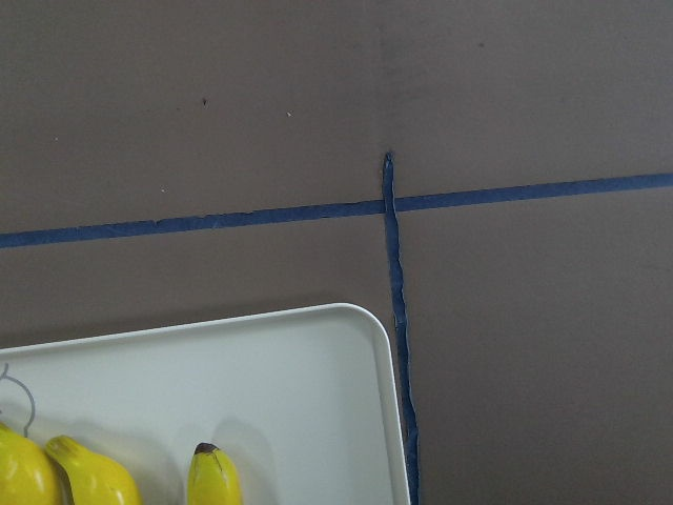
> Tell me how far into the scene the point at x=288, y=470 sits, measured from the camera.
34.7 cm.
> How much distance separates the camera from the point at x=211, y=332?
34.5 cm.
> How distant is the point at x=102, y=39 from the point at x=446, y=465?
39.1 cm.
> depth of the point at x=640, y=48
36.1 cm.
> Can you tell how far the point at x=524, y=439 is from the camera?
35.6 cm.
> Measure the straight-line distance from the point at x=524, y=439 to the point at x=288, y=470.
17.2 cm.
